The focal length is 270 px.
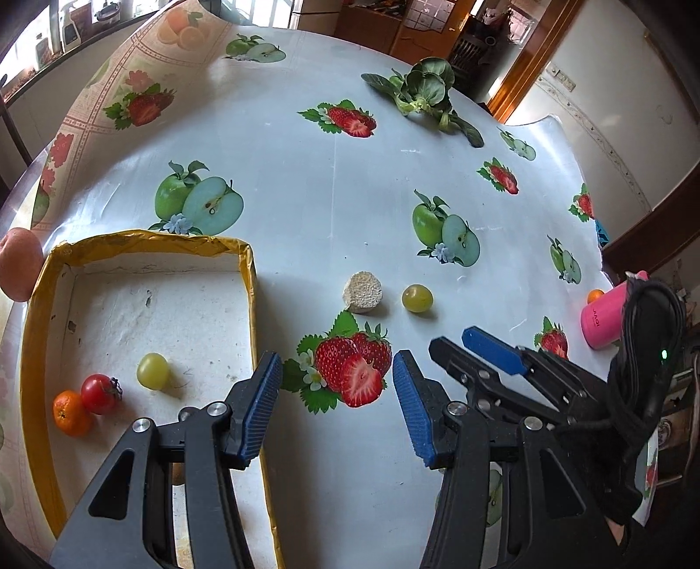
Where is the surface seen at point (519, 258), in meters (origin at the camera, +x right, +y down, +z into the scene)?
(0.235, -0.038, 0.287)

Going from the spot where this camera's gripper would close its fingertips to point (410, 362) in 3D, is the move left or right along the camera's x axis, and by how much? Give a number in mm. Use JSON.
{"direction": "right", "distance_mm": 31}

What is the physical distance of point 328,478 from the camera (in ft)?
0.509

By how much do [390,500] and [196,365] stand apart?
17.5 centimetres

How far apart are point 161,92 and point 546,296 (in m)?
0.556

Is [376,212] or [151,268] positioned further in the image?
[376,212]

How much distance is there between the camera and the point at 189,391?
0.518 feet

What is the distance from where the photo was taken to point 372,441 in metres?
0.174

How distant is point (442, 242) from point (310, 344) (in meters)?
0.169

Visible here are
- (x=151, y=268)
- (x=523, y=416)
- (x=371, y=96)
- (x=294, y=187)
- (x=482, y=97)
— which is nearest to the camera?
(x=523, y=416)

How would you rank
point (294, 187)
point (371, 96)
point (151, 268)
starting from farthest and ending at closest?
point (371, 96), point (294, 187), point (151, 268)

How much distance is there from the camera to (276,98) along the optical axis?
9.94 inches

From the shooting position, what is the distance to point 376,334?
0.211 metres

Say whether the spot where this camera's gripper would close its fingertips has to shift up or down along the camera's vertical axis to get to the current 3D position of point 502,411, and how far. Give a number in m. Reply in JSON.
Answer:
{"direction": "down", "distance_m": 0.026}

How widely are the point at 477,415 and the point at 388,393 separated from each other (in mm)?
128

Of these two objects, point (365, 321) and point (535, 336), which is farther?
point (535, 336)

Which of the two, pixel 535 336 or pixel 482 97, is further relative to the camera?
pixel 482 97

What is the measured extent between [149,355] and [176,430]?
0.345 feet

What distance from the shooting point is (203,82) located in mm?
234

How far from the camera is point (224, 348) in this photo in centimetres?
17.7

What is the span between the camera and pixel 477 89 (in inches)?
74.33

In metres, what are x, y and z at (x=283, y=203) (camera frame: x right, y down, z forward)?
(-0.047, -0.075, 0.230)

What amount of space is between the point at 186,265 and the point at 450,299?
233mm

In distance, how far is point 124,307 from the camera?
6.52 inches

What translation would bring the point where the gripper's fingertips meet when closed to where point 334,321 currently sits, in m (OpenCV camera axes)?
(-0.002, -0.008, 0.077)

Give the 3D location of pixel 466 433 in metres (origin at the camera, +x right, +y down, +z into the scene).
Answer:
(0.038, 0.043, 0.065)

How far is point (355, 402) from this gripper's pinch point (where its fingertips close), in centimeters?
7.5
